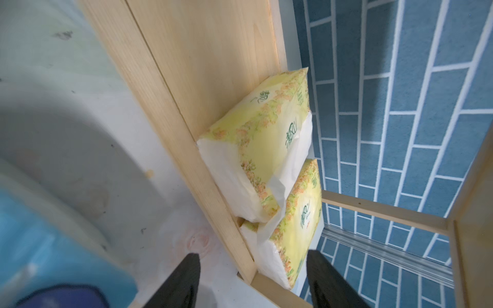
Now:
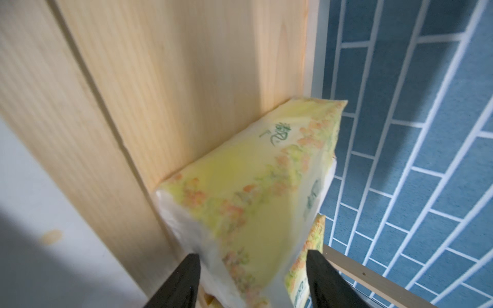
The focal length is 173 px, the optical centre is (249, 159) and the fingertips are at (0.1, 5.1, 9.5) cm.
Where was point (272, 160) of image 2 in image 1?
[259, 109]
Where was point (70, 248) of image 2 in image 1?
[158, 181]
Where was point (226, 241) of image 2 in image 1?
[241, 152]
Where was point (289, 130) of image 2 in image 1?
[268, 93]
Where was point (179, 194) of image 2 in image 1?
[211, 136]
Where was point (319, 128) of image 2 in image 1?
[287, 88]
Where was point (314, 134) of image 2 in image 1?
[284, 92]
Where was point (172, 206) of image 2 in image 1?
[209, 145]
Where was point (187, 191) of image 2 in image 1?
[215, 133]
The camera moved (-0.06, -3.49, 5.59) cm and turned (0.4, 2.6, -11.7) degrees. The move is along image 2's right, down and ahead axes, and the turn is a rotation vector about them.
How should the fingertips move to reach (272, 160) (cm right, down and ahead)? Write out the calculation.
In image 1: (259, 109)
Lens distortion: small, but non-square pixels can throw off triangulation
Depth by eye ≈ 9.1 cm
Right of the camera = (x − centre x) × depth ÷ focal length = (272 − 249) × 9.1 ÷ 173 = 1.2 cm
Down from the camera = (y − centre y) × depth ÷ focal length = (160 − 159) × 9.1 ÷ 173 = 0.1 cm
From the fingertips = (right, down, depth) − fingertips = (1.2, 0.1, 9.1) − (0.1, 5.1, 9.5) = (1.1, -5.0, -0.4) cm
Would the fingertips close on that exact spot? no
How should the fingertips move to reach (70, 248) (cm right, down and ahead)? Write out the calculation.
In image 1: (158, 181)
Lens distortion: small
Corrected for the turn = (158, 181) rotated by (-0.4, -2.6, 11.7) degrees = (145, 163)
Disparity in y = 163 − 248 = -85 px
Pixels from centre = 163 − 159 = 4 px
Depth = (focal length × move down − pixels from centre × move ahead) ÷ disparity = (173 × (-3.49) − 4 × 5.59) ÷ (-85) = (-603.77 − 22.36) ÷ (-85) = -626.13 ÷ (-85) = 7.4 cm
Right of the camera ≈ -7.6 cm
Down from the camera ≈ 3.5 cm
From the fingertips = (right, down, depth) − fingertips = (-7.6, 3.5, 7.4) − (0.1, 5.1, 9.5) = (-7.7, -1.6, -2.1) cm
Would the fingertips close on that exact spot? no
